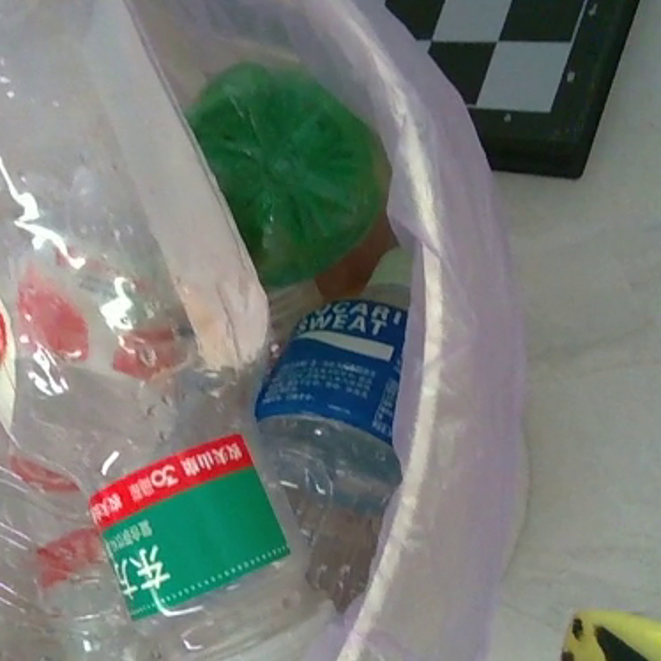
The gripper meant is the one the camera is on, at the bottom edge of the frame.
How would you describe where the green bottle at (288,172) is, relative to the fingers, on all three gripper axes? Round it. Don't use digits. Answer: Right by one centimetre, up by four centimetres, forward by twelve centimetres
